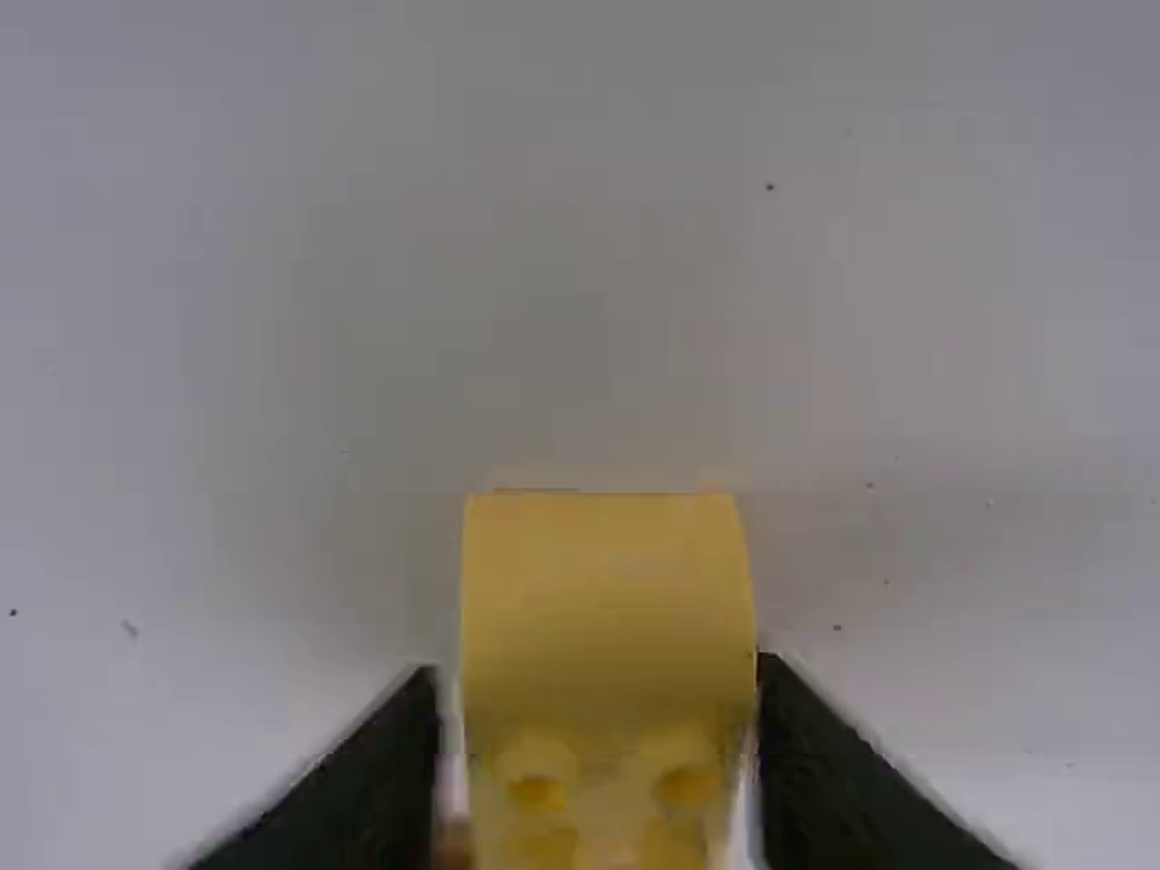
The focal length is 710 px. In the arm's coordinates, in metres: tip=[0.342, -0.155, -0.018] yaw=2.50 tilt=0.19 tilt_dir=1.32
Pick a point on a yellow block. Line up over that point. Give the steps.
Yellow block: pixel (609, 599)
Spot straight below the gripper: (599, 698)
Gap right in the image ≈ 0.001 m
Gap up in the image ≈ 0.026 m
Image right, in the arm's axes = (cos(yaw), sin(yaw)) = (cos(2.50), sin(2.50)) = (-0.801, 0.598)
Image up, in the arm's axes = (-sin(yaw), cos(yaw)) = (-0.598, -0.801)
Move = gap right × image right + gap up × image up = 0.001 × (-0.801, 0.598) + 0.026 × (-0.598, -0.801) = (-0.016, -0.020) m
Target = tip + move = (0.342, -0.155) + (-0.016, -0.020) = (0.326, -0.175) m
Length of the move = √((-0.016)² + (-0.020)²) = 0.026 m
Lined up to begin with (within 0.02 m)? 0.026 ≥ 0.02, so no
